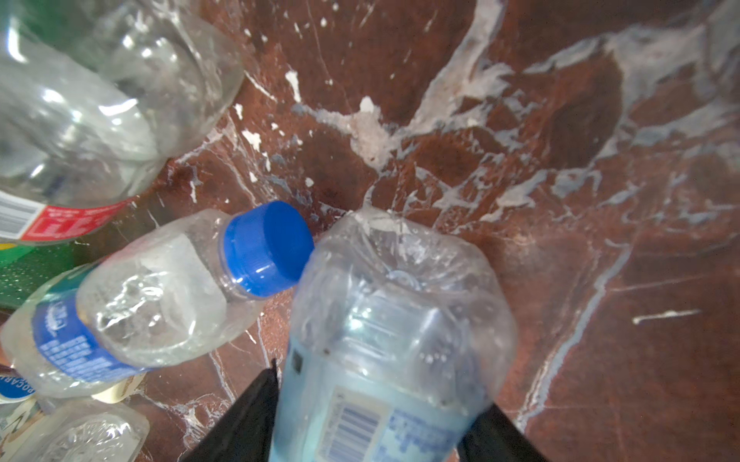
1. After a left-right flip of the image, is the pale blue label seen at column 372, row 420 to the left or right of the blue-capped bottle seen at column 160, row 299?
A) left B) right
A
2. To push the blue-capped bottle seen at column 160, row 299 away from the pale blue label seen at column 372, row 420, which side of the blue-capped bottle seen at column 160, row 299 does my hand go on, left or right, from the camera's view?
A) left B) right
B
